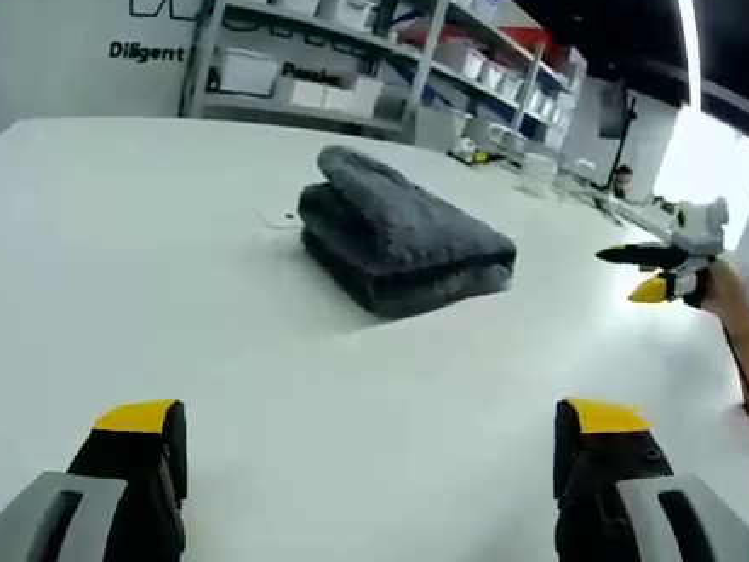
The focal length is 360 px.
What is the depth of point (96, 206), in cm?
28.9
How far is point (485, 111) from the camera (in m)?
4.023
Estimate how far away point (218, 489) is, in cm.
11.7
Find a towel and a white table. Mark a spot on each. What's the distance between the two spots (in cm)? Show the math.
Towel: pixel (404, 230), depth ≈ 25.7 cm
White table: pixel (74, 283), depth ≈ 19.0 cm
Difference across the image ≈ 23.4 cm
Depth difference = 25.7 − 19.0 = 6.7 cm
Straight-line distance = √(difference across the image² + depth difference²) = √(23.4² + 6.7²) = 24.3 cm
